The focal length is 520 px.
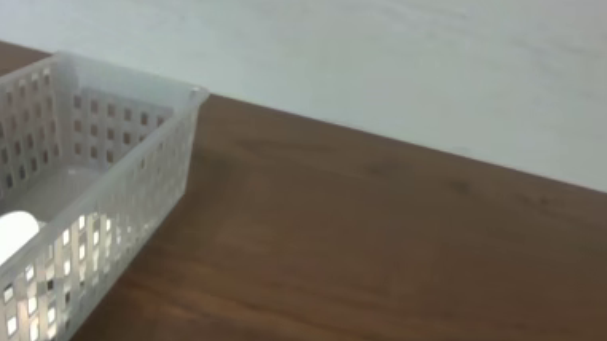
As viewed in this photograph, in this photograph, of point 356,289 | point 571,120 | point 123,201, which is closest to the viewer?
point 123,201

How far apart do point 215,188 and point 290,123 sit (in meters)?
0.18

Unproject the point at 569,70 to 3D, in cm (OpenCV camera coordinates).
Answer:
(29.5, -11.1, 55.0)

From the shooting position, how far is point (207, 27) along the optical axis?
60.9 centimetres

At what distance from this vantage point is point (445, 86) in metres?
0.58

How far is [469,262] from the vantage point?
425 mm

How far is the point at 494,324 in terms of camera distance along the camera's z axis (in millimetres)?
361

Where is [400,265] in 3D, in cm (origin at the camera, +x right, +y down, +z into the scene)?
(7.8, 7.6, 40.5)

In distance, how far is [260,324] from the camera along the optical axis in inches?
12.95

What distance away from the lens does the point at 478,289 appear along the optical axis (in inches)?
15.50

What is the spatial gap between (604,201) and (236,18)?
0.48 m

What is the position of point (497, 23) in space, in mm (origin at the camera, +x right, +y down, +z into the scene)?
(209, -158, 544)

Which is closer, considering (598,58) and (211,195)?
(211,195)

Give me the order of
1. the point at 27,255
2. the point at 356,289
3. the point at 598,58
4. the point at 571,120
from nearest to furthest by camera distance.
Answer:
the point at 27,255 < the point at 356,289 < the point at 598,58 < the point at 571,120

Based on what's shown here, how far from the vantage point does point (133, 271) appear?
35.3cm

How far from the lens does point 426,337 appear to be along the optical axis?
341 mm

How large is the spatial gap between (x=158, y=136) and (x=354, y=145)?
30.1 centimetres

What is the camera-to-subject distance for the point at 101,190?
0.27 meters

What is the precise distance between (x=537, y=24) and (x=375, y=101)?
195 millimetres

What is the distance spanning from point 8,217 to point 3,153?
0.05 meters

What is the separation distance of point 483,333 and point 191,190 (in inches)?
10.31

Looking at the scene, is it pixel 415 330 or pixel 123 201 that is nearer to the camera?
pixel 123 201

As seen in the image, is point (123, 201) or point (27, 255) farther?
point (123, 201)
